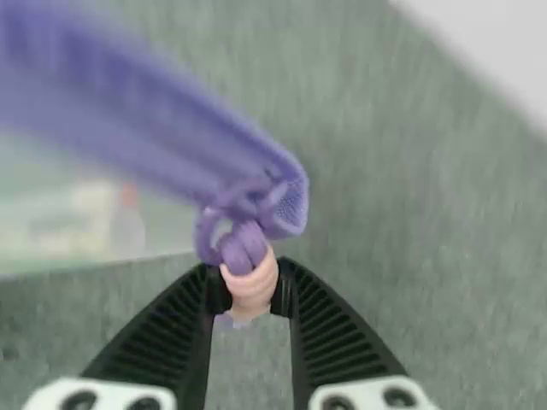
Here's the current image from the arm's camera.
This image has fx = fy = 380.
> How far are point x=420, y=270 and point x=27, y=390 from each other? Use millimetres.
~268 mm
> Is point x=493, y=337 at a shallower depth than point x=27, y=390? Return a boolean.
False
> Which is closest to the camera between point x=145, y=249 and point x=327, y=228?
Point x=145, y=249
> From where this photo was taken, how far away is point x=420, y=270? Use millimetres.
~300 mm
